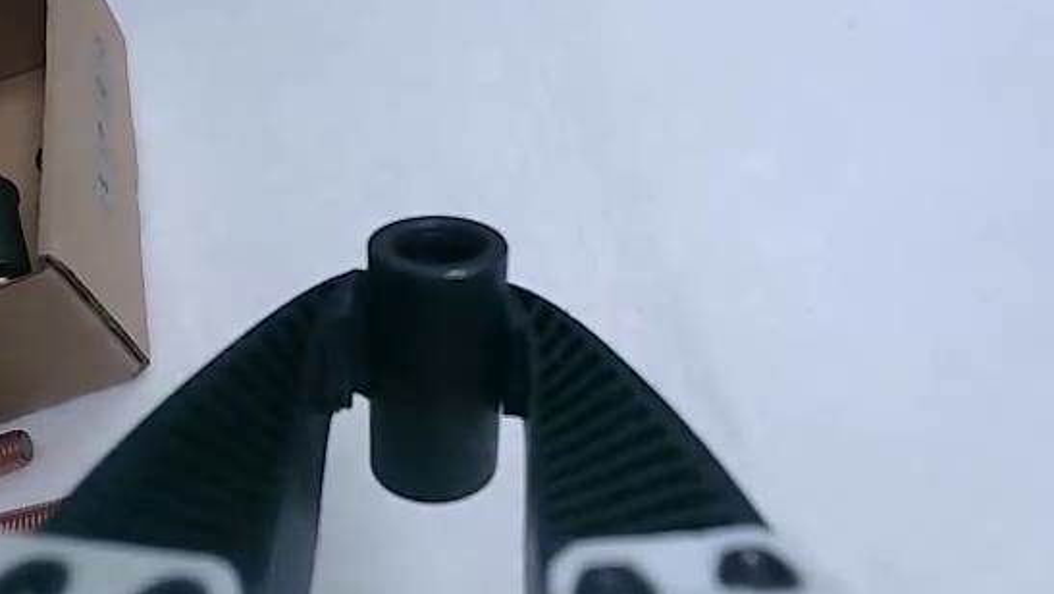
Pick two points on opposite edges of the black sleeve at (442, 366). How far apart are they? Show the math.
Actual size: about 4.3 cm
Opposite edges: (437, 503), (449, 217)
Size in pixels = sqrt((449 - 437)^2 + (503 - 217)^2) = 286 px
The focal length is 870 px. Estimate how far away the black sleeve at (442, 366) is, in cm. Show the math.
Depth = focal length * actual size / size in pixels = 870 * 4.3 / 286 = 13.1 cm
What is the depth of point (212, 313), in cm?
23.5
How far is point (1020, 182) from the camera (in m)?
0.213
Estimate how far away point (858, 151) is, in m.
0.228
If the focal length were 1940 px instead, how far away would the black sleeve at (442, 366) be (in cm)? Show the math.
Depth = focal length * actual size / size in pixels = 1940 * 4.3 / 286 = 29.2 cm
